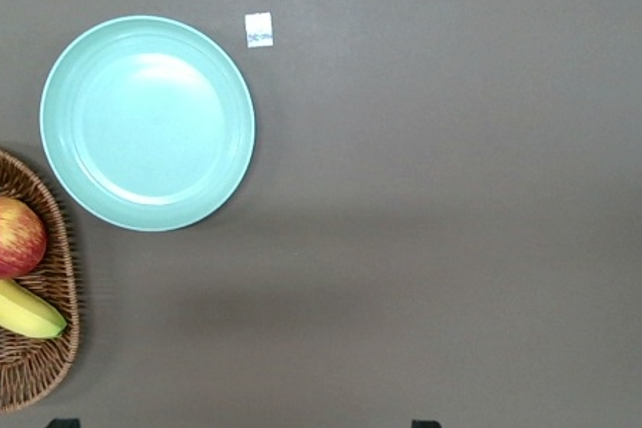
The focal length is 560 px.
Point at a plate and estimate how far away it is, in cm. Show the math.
Location: (145, 111)
Opposite edges: (40, 123), (254, 123)
Size in pixels = 254 − 40 = 214 px
Physical size ≈ 19.8 cm
Distance from the camera = focal length × physical size / size in pixels = 560 × 19.8 / 214 = 51.8 cm
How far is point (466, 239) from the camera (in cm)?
56.6
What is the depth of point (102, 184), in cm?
53.7
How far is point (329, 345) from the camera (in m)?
0.59
